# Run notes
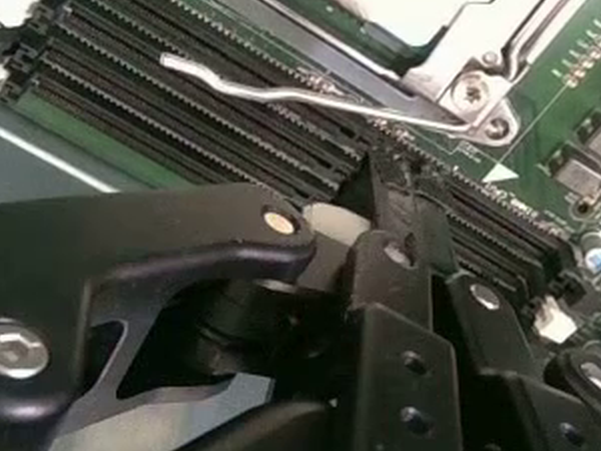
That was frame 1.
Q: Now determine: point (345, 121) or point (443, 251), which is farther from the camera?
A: point (345, 121)
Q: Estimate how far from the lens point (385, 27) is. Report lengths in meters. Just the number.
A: 0.169
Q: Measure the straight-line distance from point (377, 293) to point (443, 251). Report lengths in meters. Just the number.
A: 0.030
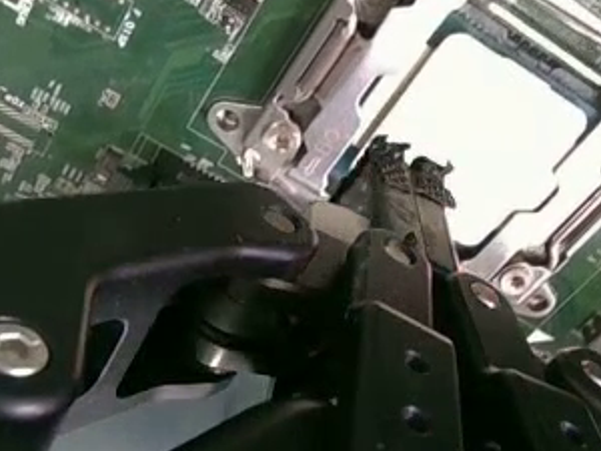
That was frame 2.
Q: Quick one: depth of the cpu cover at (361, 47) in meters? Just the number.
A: 0.169
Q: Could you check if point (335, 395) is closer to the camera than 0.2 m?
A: yes
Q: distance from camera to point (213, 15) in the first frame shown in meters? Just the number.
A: 0.179
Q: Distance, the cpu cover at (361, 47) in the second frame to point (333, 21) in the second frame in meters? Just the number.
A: 0.008
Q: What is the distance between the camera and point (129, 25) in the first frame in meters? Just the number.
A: 0.181
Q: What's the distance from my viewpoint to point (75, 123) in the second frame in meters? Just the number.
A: 0.193
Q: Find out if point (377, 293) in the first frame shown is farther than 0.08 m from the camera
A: yes
